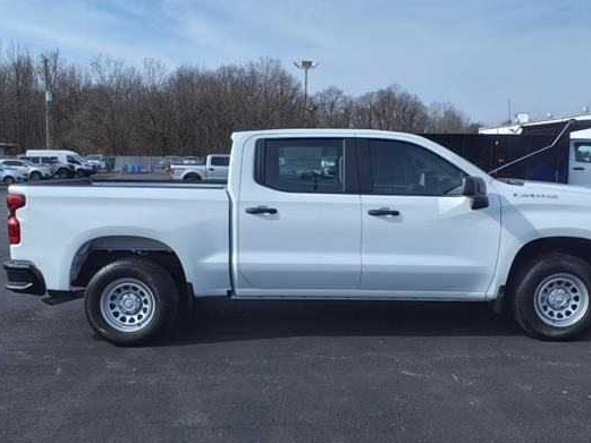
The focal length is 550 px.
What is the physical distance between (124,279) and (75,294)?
0.58 meters

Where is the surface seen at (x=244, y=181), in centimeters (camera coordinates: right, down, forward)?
(-47, -37, 511)

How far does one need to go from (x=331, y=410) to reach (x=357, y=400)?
0.82 feet

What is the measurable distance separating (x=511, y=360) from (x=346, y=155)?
2.34 meters

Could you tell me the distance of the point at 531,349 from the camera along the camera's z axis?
5.02 m

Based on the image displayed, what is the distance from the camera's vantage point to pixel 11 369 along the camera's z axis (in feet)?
15.8

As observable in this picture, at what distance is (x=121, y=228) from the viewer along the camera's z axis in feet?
16.6

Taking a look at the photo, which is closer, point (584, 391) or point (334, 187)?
point (584, 391)

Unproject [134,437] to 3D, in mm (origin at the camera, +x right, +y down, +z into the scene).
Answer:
(-1031, 1390, 3595)

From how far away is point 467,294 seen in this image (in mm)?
5127

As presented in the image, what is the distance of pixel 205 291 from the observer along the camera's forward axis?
17.0 ft

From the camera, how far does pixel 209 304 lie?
22.4 ft

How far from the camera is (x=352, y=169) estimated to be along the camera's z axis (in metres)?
5.12

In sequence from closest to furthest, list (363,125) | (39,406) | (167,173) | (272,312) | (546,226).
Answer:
(39,406) → (546,226) → (272,312) → (167,173) → (363,125)

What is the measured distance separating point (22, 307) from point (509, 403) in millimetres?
5643

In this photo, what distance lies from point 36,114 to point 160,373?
8425 centimetres

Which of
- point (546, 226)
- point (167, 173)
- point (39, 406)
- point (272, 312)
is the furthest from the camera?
point (167, 173)

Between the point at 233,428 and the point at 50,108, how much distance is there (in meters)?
82.4

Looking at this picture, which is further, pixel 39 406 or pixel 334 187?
pixel 334 187

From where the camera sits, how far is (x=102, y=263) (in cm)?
548

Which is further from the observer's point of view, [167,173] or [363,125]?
[363,125]

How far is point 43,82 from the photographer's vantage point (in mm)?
80229

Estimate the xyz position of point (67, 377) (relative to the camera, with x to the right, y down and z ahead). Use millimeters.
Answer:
(-1865, 1283, 4610)
